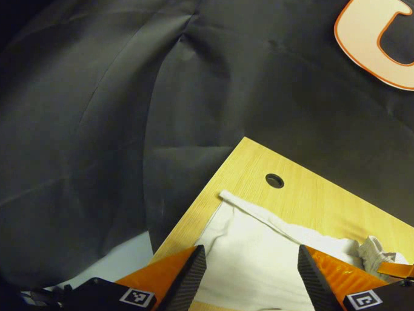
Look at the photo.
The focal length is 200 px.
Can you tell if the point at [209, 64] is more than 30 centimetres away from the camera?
yep
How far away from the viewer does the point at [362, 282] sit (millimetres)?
59 millimetres
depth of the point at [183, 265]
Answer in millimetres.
111 millimetres
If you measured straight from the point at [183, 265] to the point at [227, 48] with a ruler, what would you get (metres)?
0.440 metres
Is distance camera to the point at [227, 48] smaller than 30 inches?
yep
